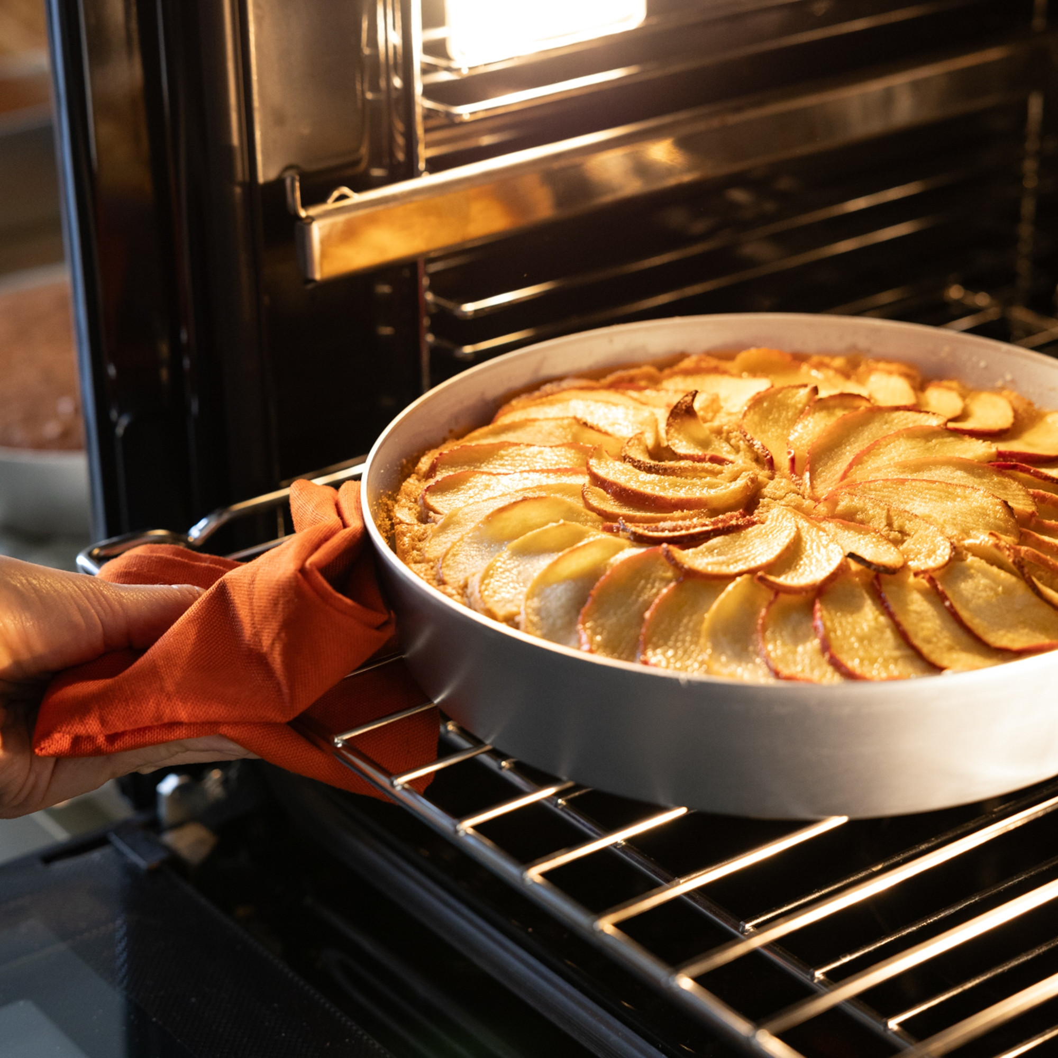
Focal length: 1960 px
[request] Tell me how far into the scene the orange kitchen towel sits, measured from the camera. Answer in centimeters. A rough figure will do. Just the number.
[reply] 68
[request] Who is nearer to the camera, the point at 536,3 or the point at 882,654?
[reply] point at 882,654
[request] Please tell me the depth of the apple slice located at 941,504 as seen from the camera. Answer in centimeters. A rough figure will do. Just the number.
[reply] 72
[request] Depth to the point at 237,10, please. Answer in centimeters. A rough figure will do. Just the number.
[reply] 75
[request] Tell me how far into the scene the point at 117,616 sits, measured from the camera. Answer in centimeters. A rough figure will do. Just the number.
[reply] 71
